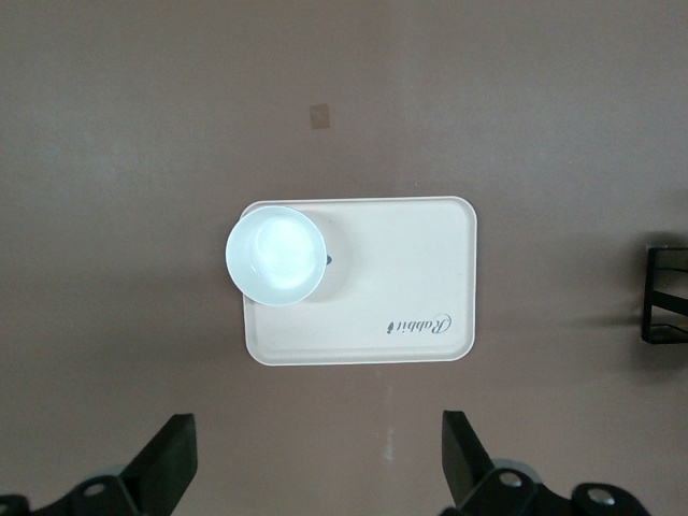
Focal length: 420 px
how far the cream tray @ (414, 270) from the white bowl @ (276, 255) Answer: 18.0 cm
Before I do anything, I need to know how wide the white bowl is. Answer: 11.8 cm
